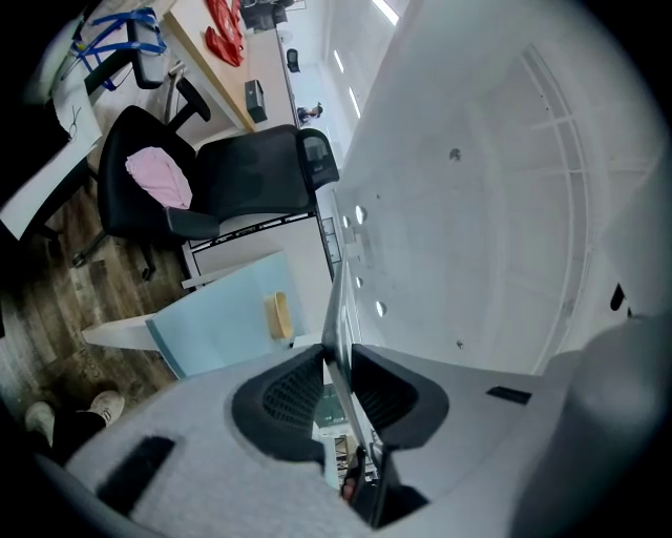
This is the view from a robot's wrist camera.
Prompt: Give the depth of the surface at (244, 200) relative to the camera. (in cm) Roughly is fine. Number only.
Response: 63

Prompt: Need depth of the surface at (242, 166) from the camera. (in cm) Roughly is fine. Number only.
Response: 61

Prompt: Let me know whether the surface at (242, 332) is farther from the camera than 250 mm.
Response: Yes

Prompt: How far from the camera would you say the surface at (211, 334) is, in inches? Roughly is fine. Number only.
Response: 9

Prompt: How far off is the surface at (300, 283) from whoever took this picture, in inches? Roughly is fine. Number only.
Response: 38

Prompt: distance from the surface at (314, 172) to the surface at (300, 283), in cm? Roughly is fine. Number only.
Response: 63

